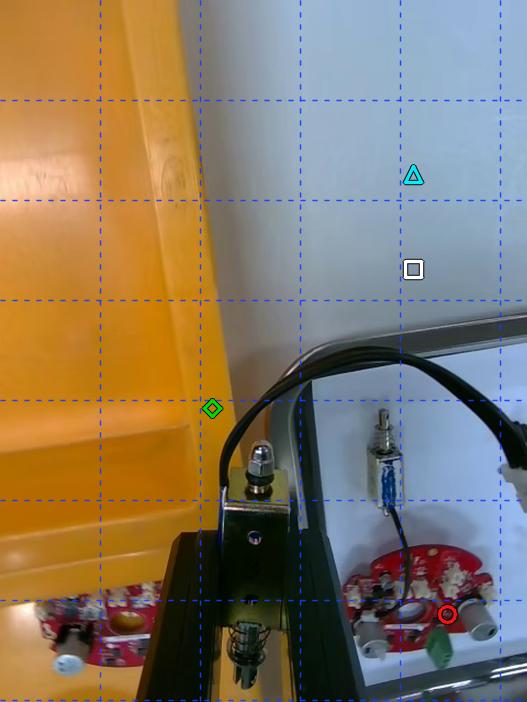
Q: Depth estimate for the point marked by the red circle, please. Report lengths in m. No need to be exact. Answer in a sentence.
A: Judging by eye, the point marked by the red circle is 0.25m from the camera.
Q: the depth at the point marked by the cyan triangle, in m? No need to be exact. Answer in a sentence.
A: Seen from the camera, the point marked by the cyan triangle lies at a depth of 0.21m.
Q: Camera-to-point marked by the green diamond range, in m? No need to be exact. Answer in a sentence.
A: Looking through the camera, the point marked by the green diamond is about 0.15m away.
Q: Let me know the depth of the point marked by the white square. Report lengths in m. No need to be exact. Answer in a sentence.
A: Seen from the camera, the point marked by the white square lies at a depth of 0.22m.
